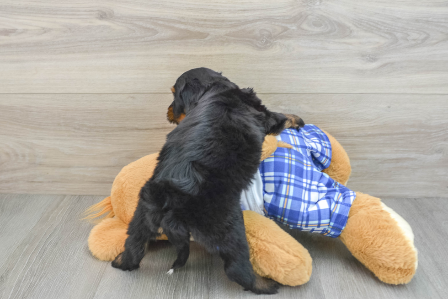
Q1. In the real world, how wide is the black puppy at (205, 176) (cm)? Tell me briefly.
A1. In reality, the black puppy at (205, 176) is 12.4 cm wide.

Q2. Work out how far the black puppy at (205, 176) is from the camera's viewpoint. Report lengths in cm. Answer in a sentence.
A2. The camera sees the black puppy at (205, 176) at a depth of 55.7 cm.

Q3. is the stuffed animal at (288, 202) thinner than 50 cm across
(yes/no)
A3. yes

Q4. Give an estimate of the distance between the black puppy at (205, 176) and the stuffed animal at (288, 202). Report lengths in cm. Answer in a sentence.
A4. The segment joining the black puppy at (205, 176) and the stuffed animal at (288, 202) has a length of 14.1 cm.

